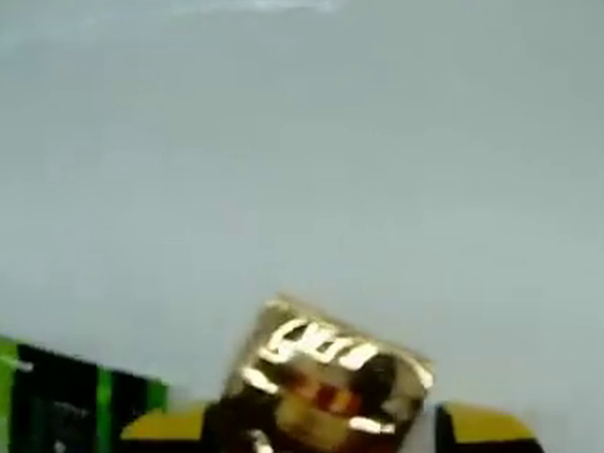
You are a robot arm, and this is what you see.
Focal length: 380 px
Point (408, 39) vs point (131, 313): is the first one farther from the camera? Return a boolean.

true

What's the depth of point (51, 288) in this frame?

123 mm

How far does the camera sit from point (548, 100)?

145 mm

